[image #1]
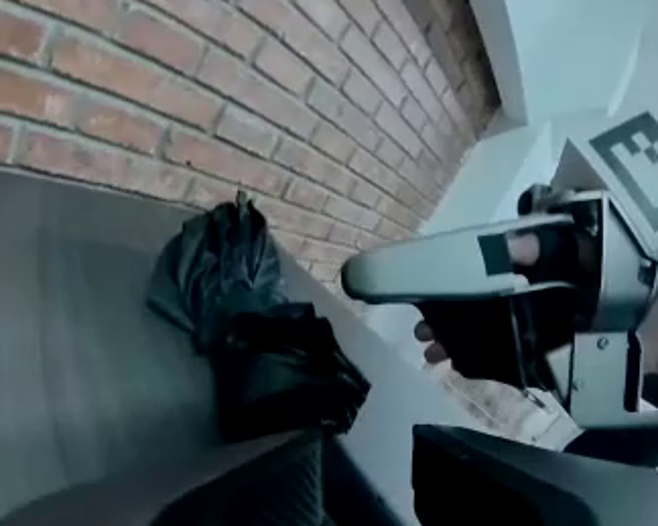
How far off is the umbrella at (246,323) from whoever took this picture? 0.180 m.
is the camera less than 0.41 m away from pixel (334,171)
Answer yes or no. No.
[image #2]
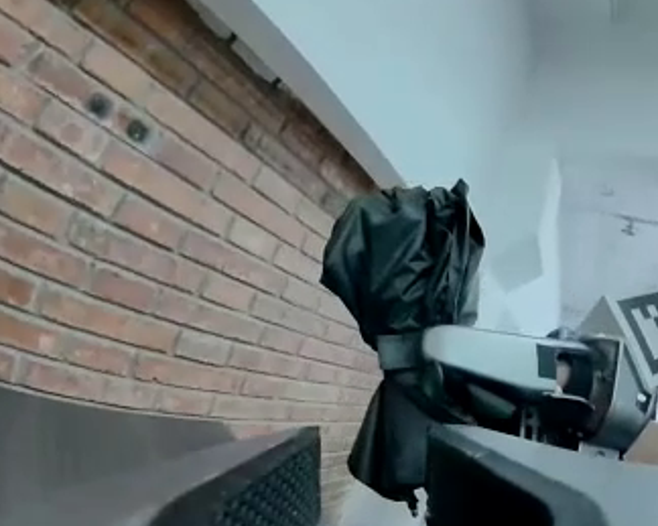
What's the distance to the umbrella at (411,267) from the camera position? 0.183 m.
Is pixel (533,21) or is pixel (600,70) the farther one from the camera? Pixel (533,21).
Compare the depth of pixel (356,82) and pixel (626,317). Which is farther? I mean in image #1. Pixel (356,82).
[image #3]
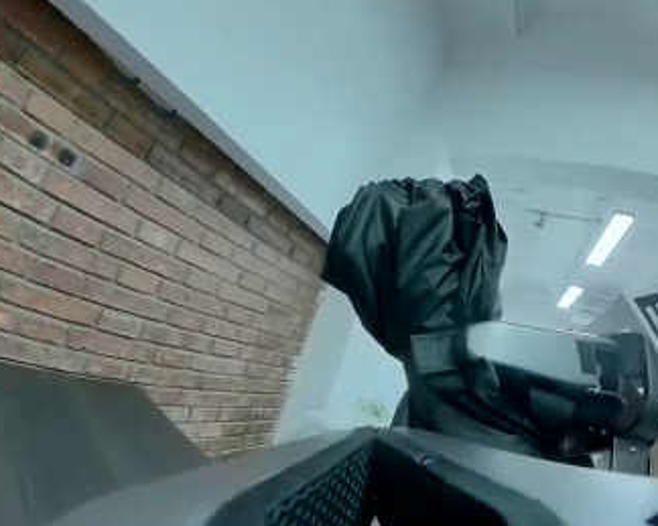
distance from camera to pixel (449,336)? 0.146 m.
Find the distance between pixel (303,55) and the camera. 0.864 m.
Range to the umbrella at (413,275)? 0.159 m.
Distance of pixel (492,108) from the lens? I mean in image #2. 1.044 m.
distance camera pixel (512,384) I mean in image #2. 0.135 m.
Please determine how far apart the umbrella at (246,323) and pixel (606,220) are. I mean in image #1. 0.189 m.
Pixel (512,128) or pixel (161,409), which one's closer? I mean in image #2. Pixel (161,409).
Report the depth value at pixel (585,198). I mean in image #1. 0.098 m.
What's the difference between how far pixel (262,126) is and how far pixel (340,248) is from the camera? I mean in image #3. 0.629 m.
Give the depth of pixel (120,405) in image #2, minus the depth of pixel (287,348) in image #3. -0.774 m.
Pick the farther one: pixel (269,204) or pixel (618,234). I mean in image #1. Pixel (269,204).
